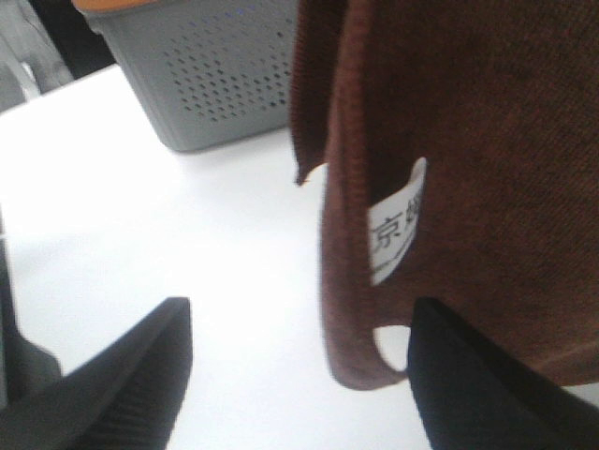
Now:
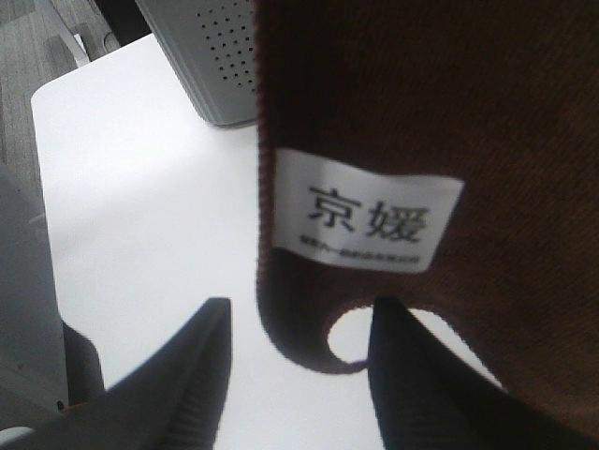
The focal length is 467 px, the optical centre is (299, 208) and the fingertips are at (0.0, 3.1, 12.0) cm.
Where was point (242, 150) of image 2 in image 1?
[205, 172]
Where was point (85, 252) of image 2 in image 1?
[45, 271]
